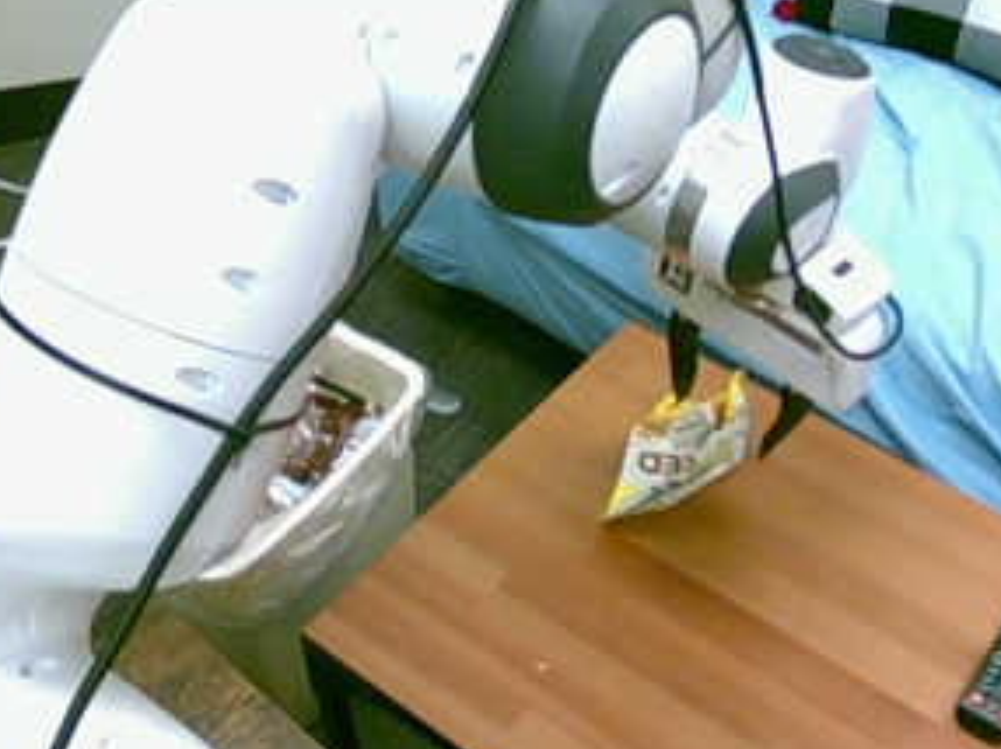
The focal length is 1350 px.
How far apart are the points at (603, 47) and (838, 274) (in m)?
0.535
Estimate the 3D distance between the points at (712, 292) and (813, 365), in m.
0.098
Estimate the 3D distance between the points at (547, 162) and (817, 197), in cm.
42.1
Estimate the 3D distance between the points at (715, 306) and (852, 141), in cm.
19.2
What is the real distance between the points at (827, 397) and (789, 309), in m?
0.076
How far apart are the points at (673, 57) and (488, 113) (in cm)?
6.8
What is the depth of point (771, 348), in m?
1.009
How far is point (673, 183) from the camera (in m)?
0.843
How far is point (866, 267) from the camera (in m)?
0.955
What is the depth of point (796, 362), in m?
0.997
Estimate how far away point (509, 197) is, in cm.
48.1
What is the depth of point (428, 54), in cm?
46.4
